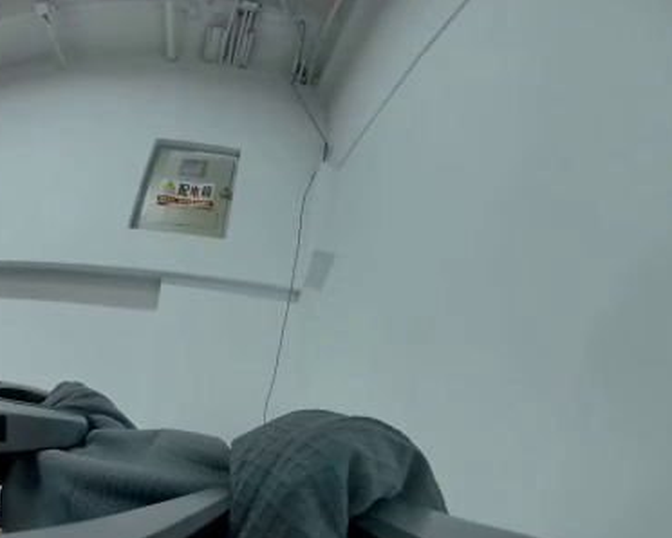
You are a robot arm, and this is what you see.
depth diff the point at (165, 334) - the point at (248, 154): -421mm
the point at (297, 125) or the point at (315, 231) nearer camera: the point at (315, 231)
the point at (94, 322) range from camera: 966mm
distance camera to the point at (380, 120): 1097mm
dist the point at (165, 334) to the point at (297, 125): 1405mm
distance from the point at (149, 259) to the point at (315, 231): 771mm
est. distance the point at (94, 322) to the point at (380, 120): 1538mm
